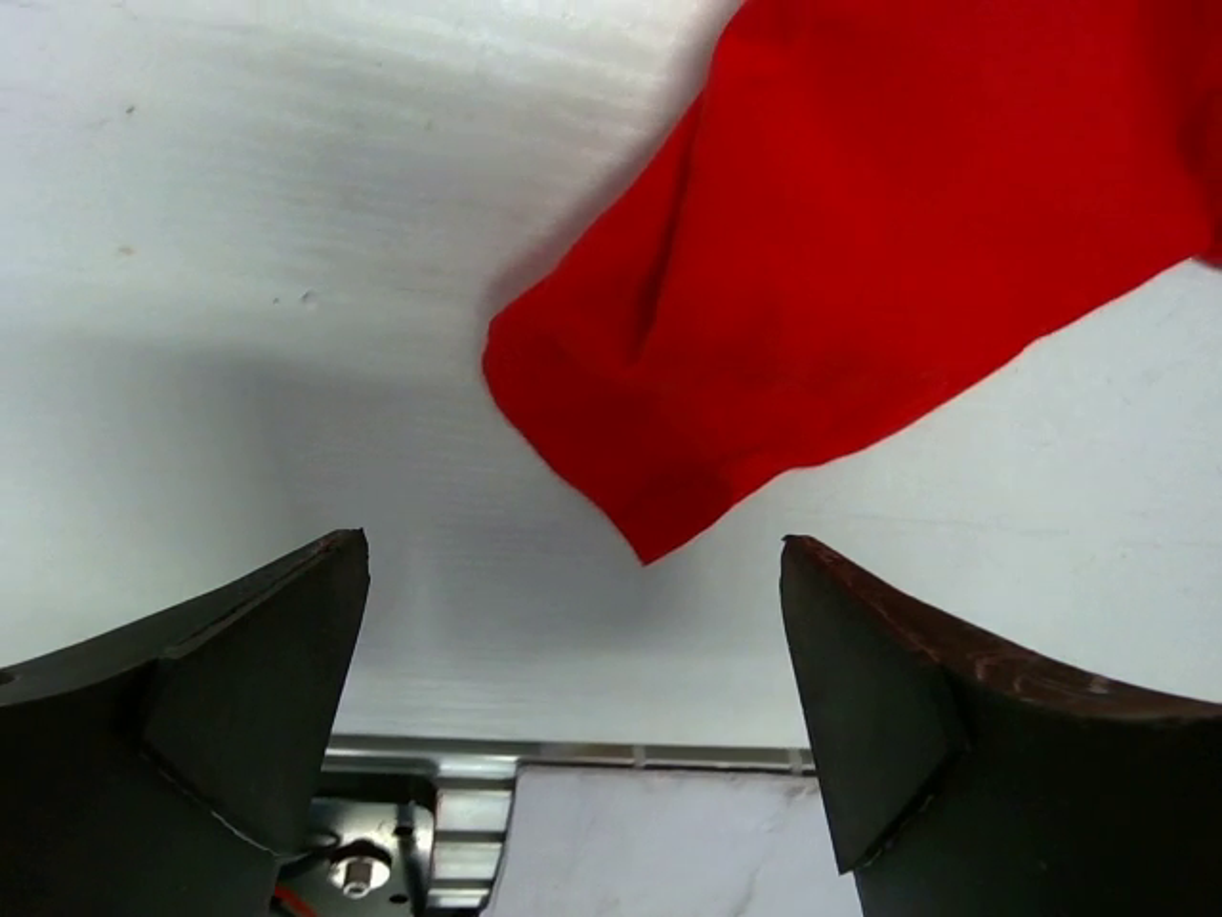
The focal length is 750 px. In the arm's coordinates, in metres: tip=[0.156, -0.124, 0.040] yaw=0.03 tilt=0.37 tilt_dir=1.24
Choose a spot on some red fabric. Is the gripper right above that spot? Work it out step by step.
Red fabric: pixel (898, 190)
Where the gripper would land: (557, 474)
Error right in the image ≈ 0.069 m
Error up in the image ≈ 0.062 m
Image right, in the arm's axes = (cos(yaw), sin(yaw)) = (cos(0.03), sin(0.03)) = (1.000, 0.030)
Image up, in the arm's axes = (-sin(yaw), cos(yaw)) = (-0.030, 1.000)
Move = error right * image right + error up * image up = 0.069 * (1.000, 0.030) + 0.062 * (-0.030, 1.000) = (0.067, 0.064) m
Goal = tip + move = (0.156, -0.124) + (0.067, 0.064) = (0.223, -0.060) m
Distance to move = sqrt(0.067^2 + 0.064^2) = 0.093 m
Lined up (within 0.02 m)? 0.093 >= 0.02, so no
